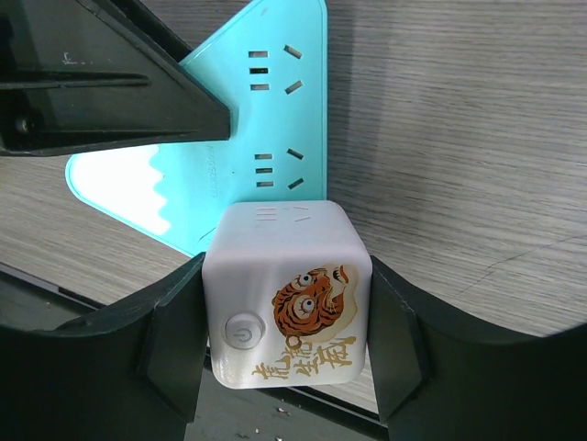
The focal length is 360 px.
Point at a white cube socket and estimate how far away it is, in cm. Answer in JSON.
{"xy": [286, 271], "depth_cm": 11.4}
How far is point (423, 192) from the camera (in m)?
0.181
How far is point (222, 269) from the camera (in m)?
0.112
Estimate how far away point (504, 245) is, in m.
0.173
